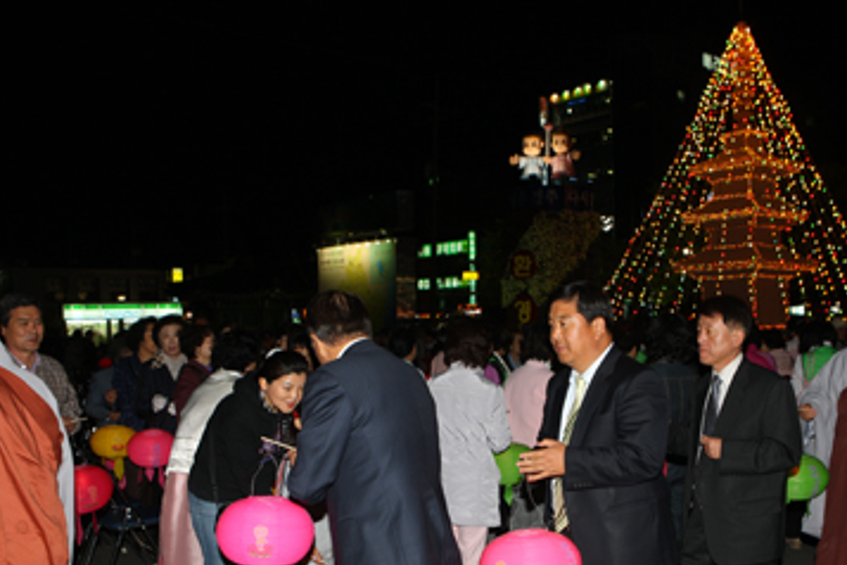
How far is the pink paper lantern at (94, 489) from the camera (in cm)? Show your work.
Endpoints: (92, 464), (92, 513)
True span ≈ 30.7 cm
Span in the image = 513 - 464 = 49 px
Focal length ≈ 780 px
Distance from the camera = focal length × true span / span in the image = 780 × 30.7 / 49 = 488.7 cm
